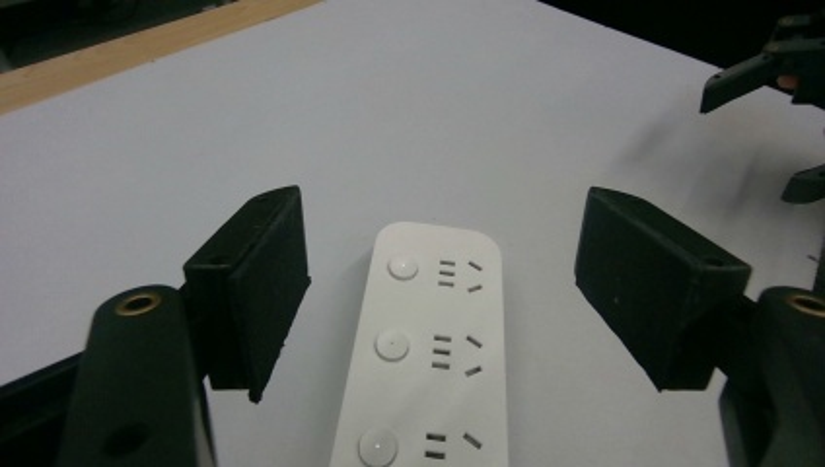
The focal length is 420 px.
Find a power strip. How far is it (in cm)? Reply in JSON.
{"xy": [425, 395], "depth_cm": 17.5}
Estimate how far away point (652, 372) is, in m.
0.08
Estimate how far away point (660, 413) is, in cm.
20.7
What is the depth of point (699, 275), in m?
0.07
